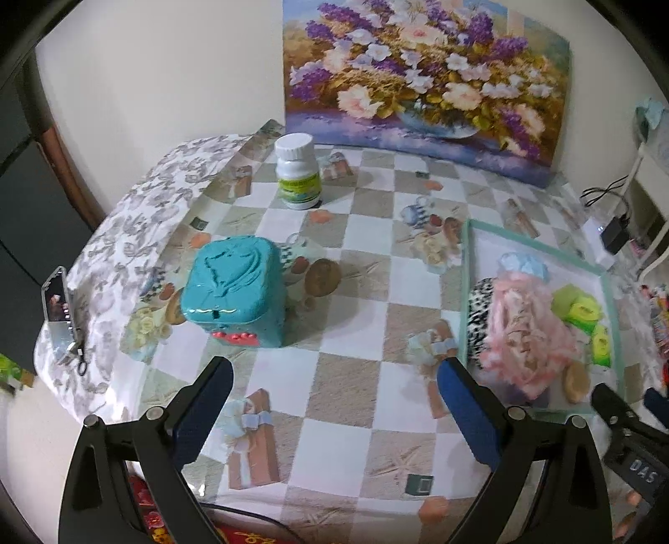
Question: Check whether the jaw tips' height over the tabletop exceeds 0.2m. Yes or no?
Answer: No

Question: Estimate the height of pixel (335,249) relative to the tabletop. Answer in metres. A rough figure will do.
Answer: 0.00m

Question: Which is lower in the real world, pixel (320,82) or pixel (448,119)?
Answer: Pixel (448,119)

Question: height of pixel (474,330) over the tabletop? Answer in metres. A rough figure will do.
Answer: 0.03m

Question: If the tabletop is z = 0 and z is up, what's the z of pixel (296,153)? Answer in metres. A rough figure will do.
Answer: 0.09m

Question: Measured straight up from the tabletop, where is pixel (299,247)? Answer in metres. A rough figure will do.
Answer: 0.00m

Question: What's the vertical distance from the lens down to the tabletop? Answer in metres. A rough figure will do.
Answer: 0.24m

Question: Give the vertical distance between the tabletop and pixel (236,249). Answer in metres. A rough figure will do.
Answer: 0.09m

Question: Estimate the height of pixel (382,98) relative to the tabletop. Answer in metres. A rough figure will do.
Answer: 0.11m

